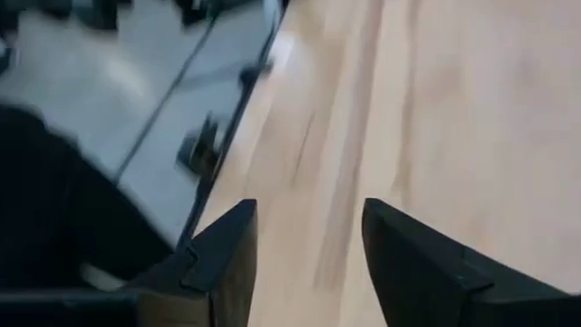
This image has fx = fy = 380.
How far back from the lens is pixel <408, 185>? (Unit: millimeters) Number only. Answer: 351
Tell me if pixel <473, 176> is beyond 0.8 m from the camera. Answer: nope
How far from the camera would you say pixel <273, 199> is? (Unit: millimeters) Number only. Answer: 414
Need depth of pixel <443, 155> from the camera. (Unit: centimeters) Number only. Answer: 35.3
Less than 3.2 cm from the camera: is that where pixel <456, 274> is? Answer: nope
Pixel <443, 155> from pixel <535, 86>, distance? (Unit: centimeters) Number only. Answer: 10.7
